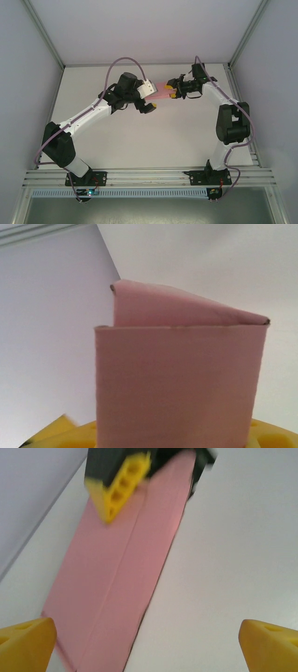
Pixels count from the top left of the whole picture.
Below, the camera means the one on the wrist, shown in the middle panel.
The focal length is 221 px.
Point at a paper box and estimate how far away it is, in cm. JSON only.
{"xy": [177, 385], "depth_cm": 5.6}
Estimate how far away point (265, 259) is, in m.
0.218
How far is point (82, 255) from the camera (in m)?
0.731
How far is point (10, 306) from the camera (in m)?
0.669
